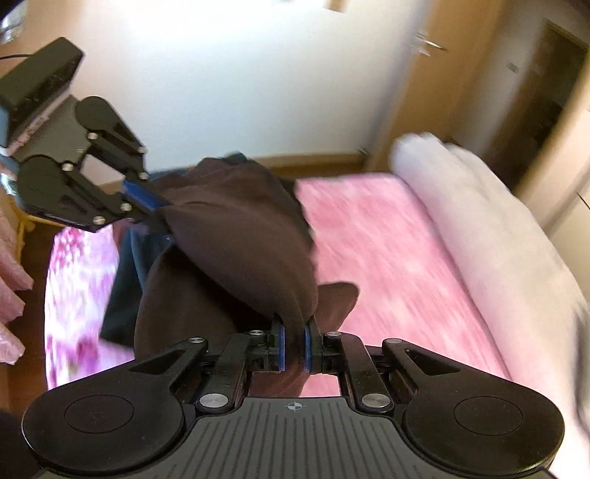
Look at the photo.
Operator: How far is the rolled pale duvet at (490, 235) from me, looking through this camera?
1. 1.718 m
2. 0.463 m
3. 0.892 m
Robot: 2
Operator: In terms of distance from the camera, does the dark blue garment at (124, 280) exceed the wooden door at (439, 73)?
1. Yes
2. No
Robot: 2
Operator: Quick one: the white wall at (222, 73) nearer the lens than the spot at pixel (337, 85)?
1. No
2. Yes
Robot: 2
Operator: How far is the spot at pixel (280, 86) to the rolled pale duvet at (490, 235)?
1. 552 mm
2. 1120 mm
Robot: 2
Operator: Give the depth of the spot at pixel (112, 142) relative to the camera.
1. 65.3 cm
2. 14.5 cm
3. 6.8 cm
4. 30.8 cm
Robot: 2
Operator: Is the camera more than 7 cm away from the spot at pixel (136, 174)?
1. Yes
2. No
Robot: 1
